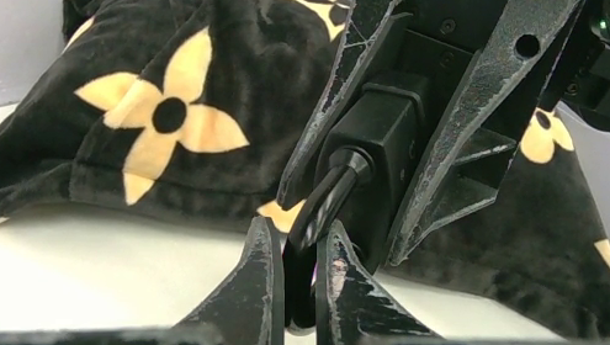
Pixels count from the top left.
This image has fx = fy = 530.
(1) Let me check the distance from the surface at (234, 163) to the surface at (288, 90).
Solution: 8.7 centimeters
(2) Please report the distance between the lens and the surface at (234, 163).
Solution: 51.0 centimeters
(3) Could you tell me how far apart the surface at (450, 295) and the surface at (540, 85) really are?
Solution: 41.9 centimeters
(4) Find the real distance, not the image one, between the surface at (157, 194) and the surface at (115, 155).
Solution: 5.2 centimeters
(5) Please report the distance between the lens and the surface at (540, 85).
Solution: 18.8 centimeters
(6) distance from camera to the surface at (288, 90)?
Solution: 51.5 centimeters
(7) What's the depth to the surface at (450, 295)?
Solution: 56.8 centimeters
